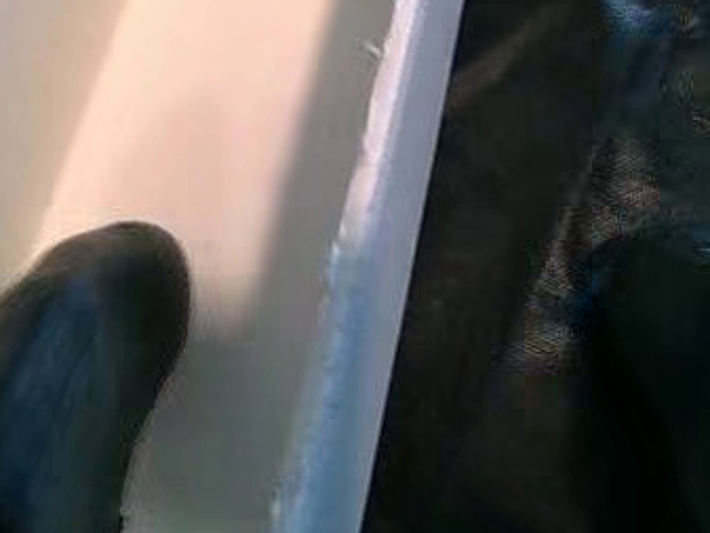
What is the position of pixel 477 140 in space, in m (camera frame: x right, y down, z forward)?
(0.017, -0.018, 0.121)

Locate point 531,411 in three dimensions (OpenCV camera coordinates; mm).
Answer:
(20, 16, 101)

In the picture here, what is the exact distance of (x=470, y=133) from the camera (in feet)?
0.401

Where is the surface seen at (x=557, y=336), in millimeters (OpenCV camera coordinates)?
(24, 8, 105)

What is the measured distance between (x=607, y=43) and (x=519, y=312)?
1.72 inches

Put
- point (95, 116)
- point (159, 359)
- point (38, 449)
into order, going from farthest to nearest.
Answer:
point (95, 116) > point (159, 359) > point (38, 449)

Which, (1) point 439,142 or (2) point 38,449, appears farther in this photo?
(1) point 439,142

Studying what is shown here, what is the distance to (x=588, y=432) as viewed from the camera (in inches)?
3.89

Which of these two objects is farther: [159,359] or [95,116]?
[95,116]

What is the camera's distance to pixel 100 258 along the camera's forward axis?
85 millimetres

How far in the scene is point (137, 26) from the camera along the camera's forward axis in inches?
5.47

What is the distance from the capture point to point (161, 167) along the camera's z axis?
128 millimetres

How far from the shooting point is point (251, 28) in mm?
133

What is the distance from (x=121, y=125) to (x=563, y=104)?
6.7cm

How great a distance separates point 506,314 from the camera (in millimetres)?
108

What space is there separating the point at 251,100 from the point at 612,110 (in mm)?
52

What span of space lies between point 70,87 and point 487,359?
0.075 m

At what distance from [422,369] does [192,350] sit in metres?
0.029

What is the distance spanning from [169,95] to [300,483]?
8.1 cm

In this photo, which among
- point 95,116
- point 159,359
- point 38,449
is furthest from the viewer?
point 95,116

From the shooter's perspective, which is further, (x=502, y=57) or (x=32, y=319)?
(x=502, y=57)

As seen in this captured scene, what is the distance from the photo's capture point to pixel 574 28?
0.409 feet

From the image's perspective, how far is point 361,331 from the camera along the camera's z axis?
0.078 meters
